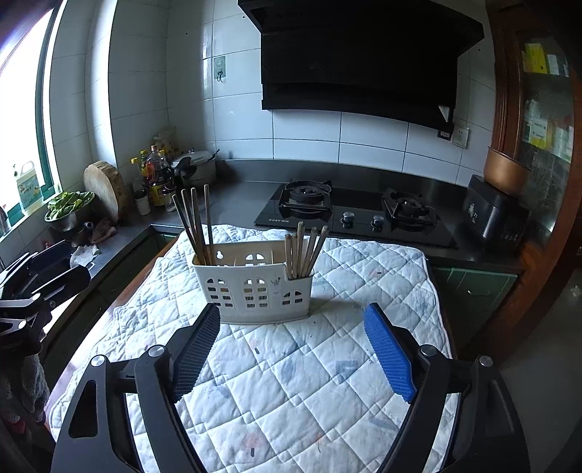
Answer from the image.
How far back from the lens is the caddy at <253, 284> (inches)? Tell me briefly. -> The depth is 13.8in.
Which sits closer to the camera, the quilt at <291, 381> or the spot at <219, 296>, in this frame? Tell me briefly. -> The quilt at <291, 381> is in front.
Is the spot at <179, 238> or is the spot at <223, 428> the farther one from the camera? Tell me briefly. -> The spot at <179, 238>, it's more distant.
Can you tell how far the spot at <153, 133> is from the camera (inches)? Tell me briefly. -> It's roughly 37.9in from the lens.
How far into the scene is the spot at <428, 349>, counting from the camera (inches)? Tell me briefly. -> It's 2.8in away.
From this vantage point, how far off is the spot at <361, 78> (inches)? Tell me briefly. -> It's roughly 28.1in from the lens.
